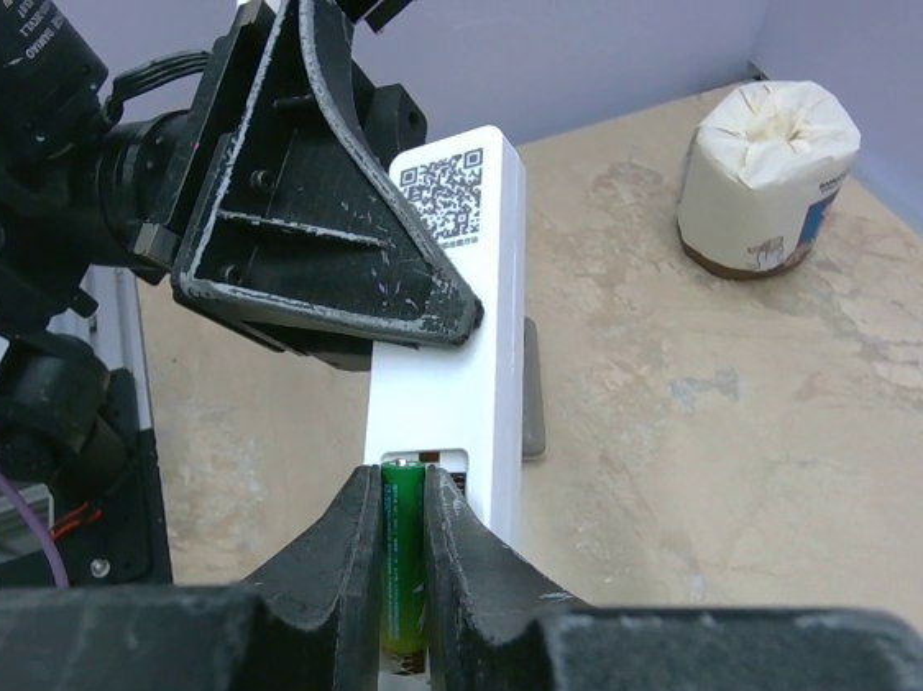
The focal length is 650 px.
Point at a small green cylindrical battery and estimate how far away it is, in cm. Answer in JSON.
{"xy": [403, 476], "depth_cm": 13.9}
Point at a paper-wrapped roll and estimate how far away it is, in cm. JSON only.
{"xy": [771, 155], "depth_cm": 48.2}
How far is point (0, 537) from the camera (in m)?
0.494
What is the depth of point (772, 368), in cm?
51.8
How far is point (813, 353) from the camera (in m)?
0.522
